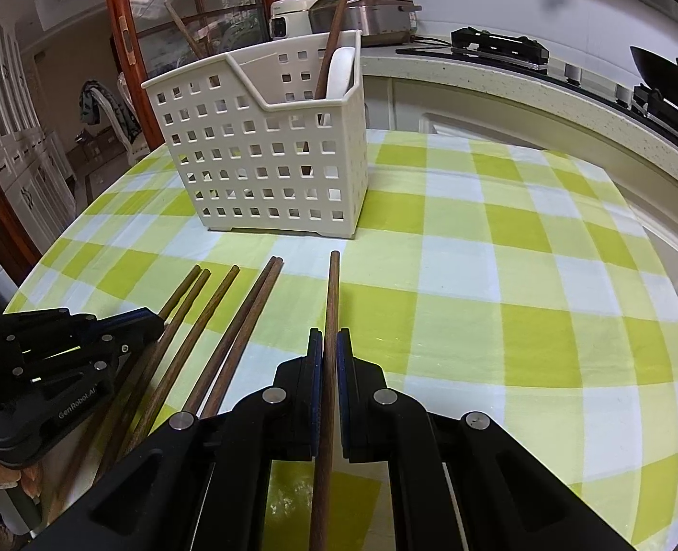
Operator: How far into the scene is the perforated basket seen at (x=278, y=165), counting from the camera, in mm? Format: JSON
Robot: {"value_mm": 185}
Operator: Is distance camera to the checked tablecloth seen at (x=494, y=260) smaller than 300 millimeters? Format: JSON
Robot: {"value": true}
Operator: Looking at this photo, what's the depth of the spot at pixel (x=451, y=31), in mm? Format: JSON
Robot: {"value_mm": 696}
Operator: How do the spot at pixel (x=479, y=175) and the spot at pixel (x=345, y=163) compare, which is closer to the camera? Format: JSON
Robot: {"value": "spot at pixel (x=345, y=163)"}
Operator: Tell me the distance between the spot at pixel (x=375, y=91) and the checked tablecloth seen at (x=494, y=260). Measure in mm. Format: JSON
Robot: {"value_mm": 470}
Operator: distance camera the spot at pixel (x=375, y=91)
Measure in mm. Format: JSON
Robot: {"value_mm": 503}
